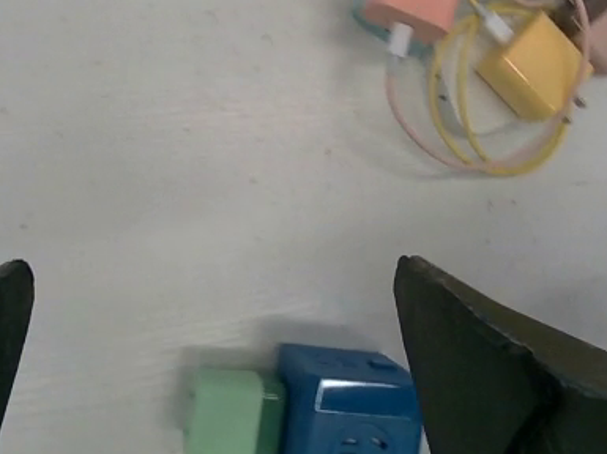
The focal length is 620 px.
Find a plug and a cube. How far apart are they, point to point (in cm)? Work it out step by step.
Plug: pixel (234, 416), depth ≈ 28.6 cm
Cube: pixel (350, 426), depth ≈ 27.1 cm
Offset in the image plane ≈ 5.2 cm
Depth offset = 28.6 - 27.1 = 1.5 cm
Total distance = √(offset in the image plane² + depth offset²) = √(5.2² + 1.5²) = 5.4 cm
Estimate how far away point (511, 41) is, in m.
0.318
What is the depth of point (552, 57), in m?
0.315
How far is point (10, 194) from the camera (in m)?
0.305
